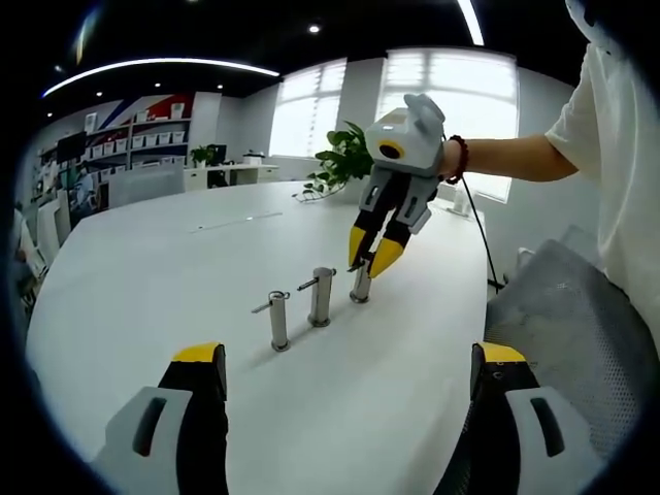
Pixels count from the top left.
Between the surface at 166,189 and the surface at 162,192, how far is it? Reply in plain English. The distance from the surface at 162,192 to the surface at 166,189 is 1.0 inches.
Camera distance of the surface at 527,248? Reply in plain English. Seen from the camera, the surface at 527,248 lies at a depth of 68.8 inches.
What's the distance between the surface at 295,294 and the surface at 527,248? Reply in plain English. The distance from the surface at 295,294 to the surface at 527,248 is 98.7 inches.
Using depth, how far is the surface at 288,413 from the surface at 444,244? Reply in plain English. From the surface at 288,413 to the surface at 444,244 it is 22.3 inches.
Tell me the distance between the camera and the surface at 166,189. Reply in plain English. The scene depth at the surface at 166,189 is 29.3 inches.
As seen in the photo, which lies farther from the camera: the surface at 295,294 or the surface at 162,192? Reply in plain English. When the surface at 295,294 and the surface at 162,192 are compared by camera distance, the farther is the surface at 162,192.
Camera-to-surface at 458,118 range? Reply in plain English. The camera is separated from the surface at 458,118 by 72.9 inches.
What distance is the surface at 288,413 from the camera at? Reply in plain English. From where the picture was taken, the surface at 288,413 is about 5.1 inches away.
